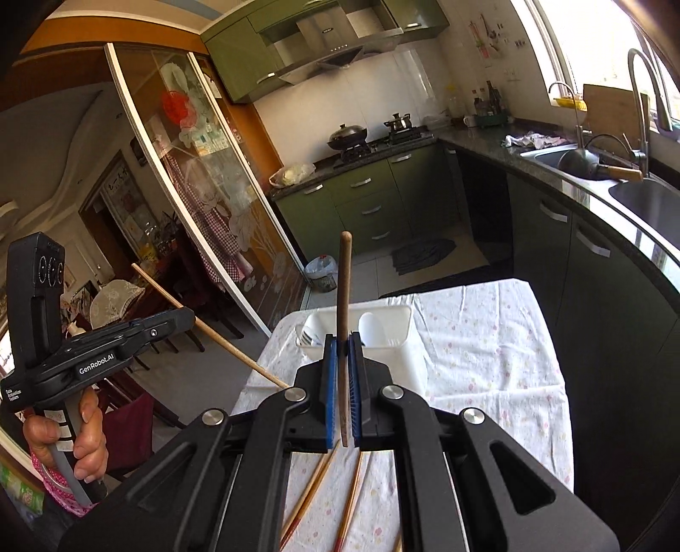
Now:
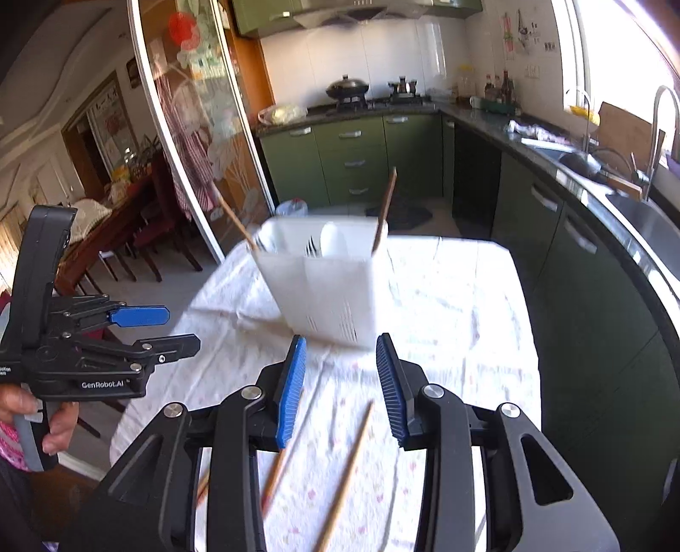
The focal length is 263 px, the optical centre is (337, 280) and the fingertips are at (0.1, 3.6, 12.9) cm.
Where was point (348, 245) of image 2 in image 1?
[385, 330]
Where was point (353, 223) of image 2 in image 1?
[386, 306]
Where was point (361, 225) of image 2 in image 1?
[393, 308]
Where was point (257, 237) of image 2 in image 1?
[303, 332]
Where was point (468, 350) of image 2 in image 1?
[501, 389]
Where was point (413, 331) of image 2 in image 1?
[450, 382]
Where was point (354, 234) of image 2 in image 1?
[389, 319]
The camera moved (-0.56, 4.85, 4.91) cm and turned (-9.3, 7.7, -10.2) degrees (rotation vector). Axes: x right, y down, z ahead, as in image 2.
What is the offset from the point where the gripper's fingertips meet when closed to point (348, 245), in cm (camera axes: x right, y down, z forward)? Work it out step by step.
Same point in image 1: (385, 330)
Lens distortion: small
Without the rotation = (385, 330) rotated by (9.3, -7.7, 10.2) degrees = (343, 291)
Disparity in y = 291 − 245 = 46 px
Pixels from centre = 291 − 280 = 11 px
Depth = (focal length × move down − pixels from centre × move ahead) / disparity = (263 × 4.85 − 11 × 4.91) / 46 = (1275.55 − 54.01) / 46 = 1221.54 / 46 = 26.6 cm
Right of the camera = (x − centre x) × depth / focal length = (348 − 337) × 26.6 / 263 = 1.1 cm
Down from the camera = (y − centre y) × depth / focal length = (245 − 280) × 26.6 / 263 = -3.5 cm
From the fingertips = (right, down, depth) − fingertips = (1.1, -3.5, 26.6) − (0.1, 3.6, 12.9) = (1.0, -7.1, 13.7) cm
Between the fingers? no
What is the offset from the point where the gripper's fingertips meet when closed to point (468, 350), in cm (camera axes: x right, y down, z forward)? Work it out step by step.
Same point in image 1: (501, 389)
Lens distortion: too large to triangulate
Depth by eye ≈ 29.7 cm
Right of the camera ≈ 16.8 cm
Down from the camera ≈ 8.9 cm
From the fingertips = (right, down, depth) − fingertips = (16.8, 8.9, 29.7) − (0.1, 3.6, 12.9) = (16.7, 5.3, 16.8) cm
Between the fingers? no
